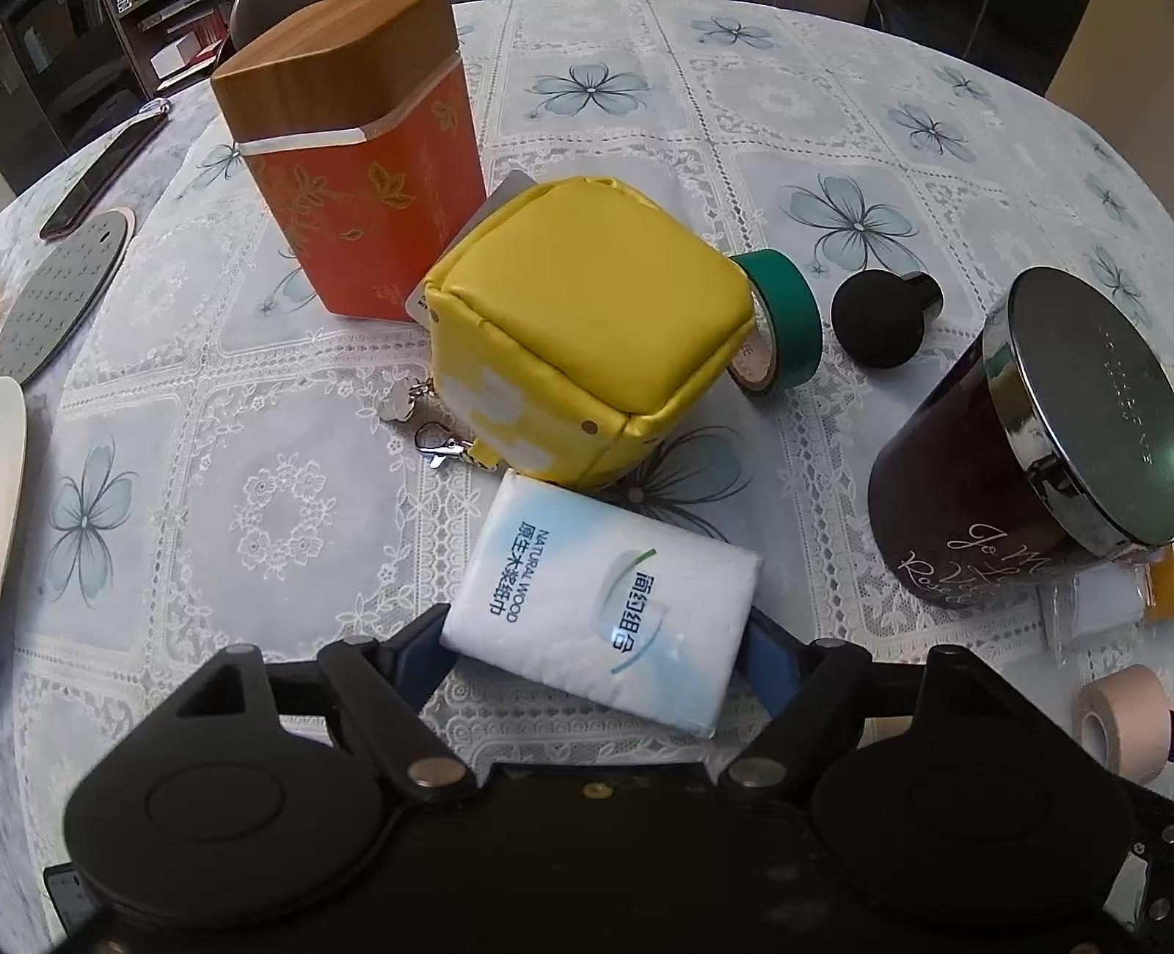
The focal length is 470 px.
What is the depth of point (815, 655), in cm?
9.0
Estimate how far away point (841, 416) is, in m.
0.147
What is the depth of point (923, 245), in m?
0.168
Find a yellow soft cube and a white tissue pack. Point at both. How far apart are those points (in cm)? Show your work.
Yellow soft cube: pixel (588, 335), depth ≈ 8.6 cm
White tissue pack: pixel (606, 606), depth ≈ 10.4 cm
Gap in the image plane ≈ 5.7 cm
Depth gap = 10.4 - 8.6 = 1.8 cm
Distance = √(gap in the image plane² + depth gap²) = √(5.7² + 1.8²) = 6.0 cm
